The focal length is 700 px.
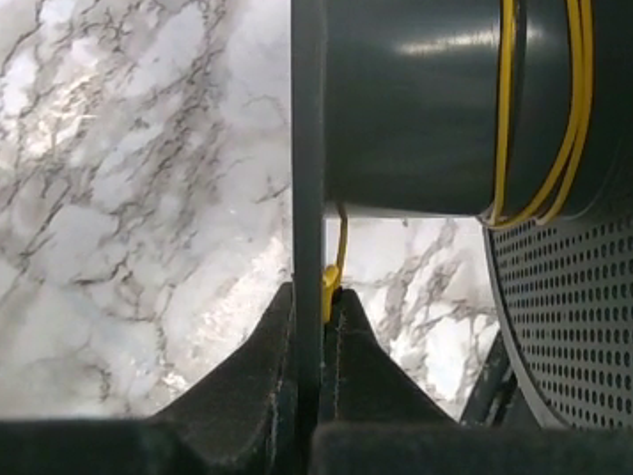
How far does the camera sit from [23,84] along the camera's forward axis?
351 millimetres

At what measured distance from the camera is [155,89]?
38.9 centimetres

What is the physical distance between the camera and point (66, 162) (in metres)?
0.36

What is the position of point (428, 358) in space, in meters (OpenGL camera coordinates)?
(0.074, -0.079, -0.456)

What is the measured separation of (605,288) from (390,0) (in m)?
0.07

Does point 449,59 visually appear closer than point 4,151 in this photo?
Yes

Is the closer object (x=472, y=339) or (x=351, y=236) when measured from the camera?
(x=351, y=236)

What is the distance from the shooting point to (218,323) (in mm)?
383

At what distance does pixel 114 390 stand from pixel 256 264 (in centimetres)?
10.3

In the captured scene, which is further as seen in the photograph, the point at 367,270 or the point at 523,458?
the point at 367,270

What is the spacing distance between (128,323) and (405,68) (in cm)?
26.2

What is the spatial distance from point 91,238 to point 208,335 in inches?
3.13

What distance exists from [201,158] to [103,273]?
0.09 m

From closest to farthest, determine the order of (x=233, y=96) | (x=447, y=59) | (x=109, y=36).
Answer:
(x=447, y=59)
(x=109, y=36)
(x=233, y=96)

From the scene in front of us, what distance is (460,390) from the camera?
466 mm

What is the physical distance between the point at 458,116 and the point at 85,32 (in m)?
0.29

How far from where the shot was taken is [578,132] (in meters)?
0.14

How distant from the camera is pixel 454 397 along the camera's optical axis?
462 millimetres

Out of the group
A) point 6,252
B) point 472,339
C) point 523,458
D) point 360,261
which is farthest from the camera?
point 472,339

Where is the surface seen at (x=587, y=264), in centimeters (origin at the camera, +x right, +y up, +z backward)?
(6.0, -0.6, -15.0)

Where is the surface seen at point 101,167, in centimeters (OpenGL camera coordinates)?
(-11.1, 3.7, -36.5)

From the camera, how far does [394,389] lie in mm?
91

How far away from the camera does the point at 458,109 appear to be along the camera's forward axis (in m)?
0.14
